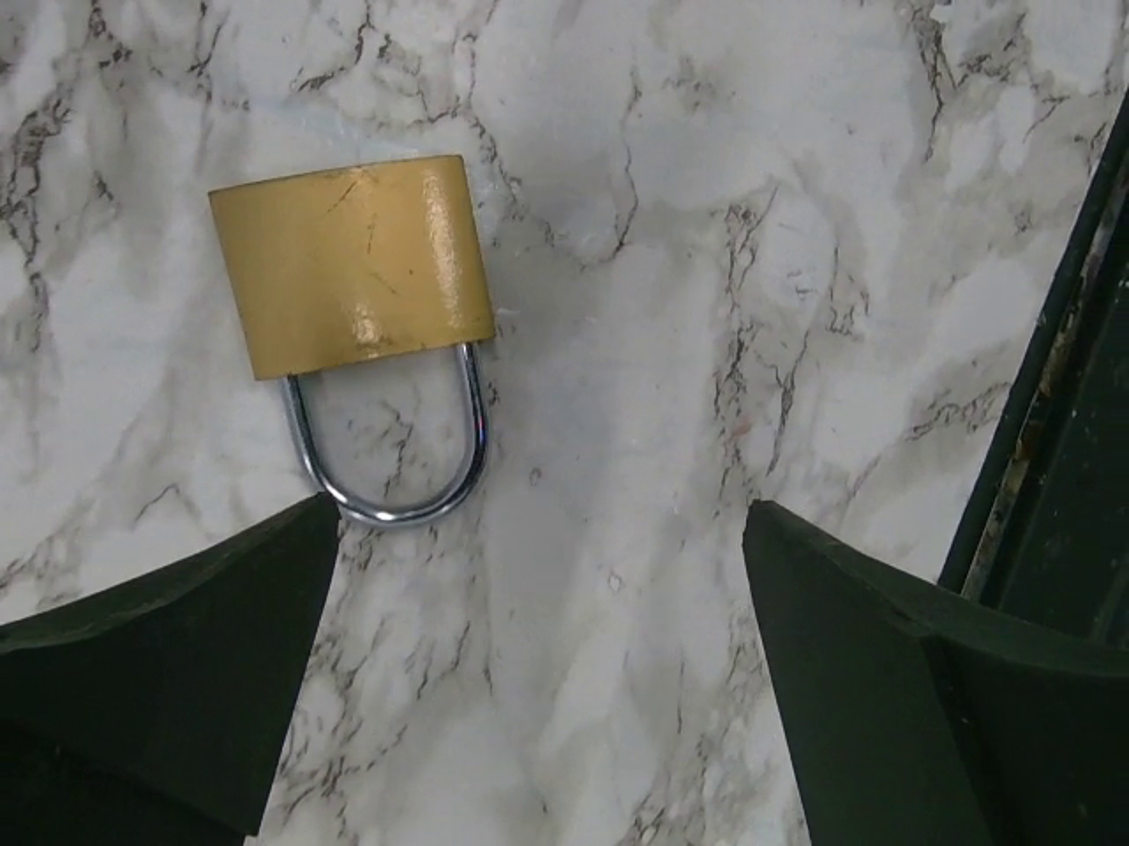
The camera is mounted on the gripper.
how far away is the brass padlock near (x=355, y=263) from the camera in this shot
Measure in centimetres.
18.0 centimetres from the camera.
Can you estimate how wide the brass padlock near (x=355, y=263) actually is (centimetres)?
Maybe 6.5 centimetres.
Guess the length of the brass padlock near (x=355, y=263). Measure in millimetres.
Looks like 101 millimetres.
